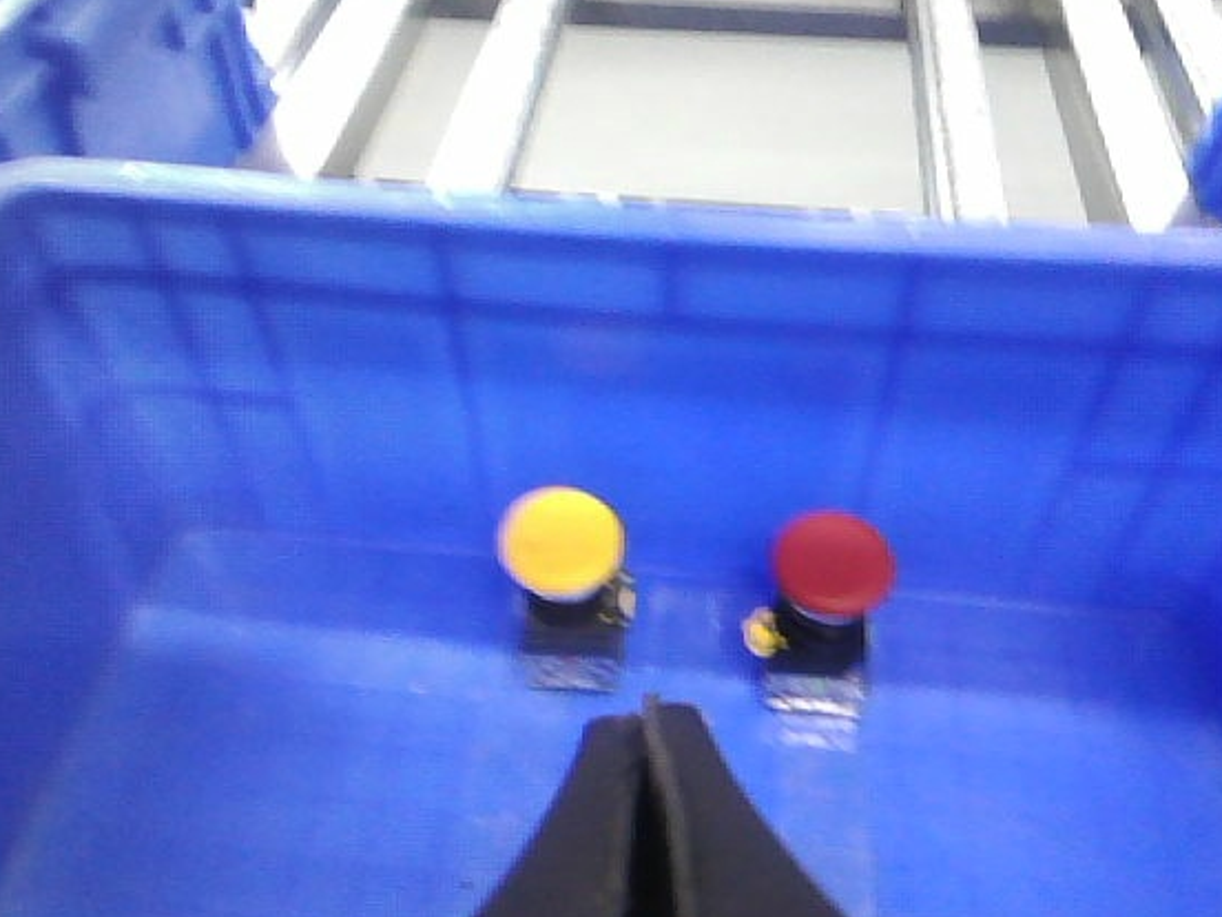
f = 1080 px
**Find the depth of the red button at column 835, row 563. [metres] Return JSON.**
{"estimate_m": 0.328}

**I need the width of the red button at column 835, row 563. [metres] Return JSON.**
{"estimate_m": 0.036}

**In the real world, how wide is the yellow button at column 558, row 537? [metres] Return JSON.**
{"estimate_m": 0.038}

